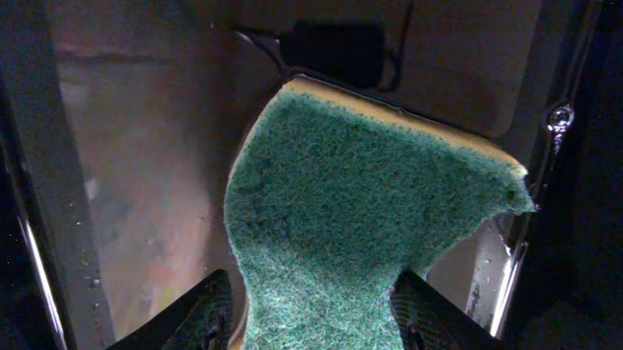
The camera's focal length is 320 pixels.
The estimated depth of the spot at pixel (487, 99) from the camera is 96 mm.
Between the spot at pixel (487, 99) and the spot at pixel (161, 70), the distance is 99 mm.
The straight-line distance between the spot at pixel (406, 105) and the spot at pixel (335, 34) is 30 mm.
Relative to the camera, the spot at pixel (384, 46) sits at a depth of 92 mm.
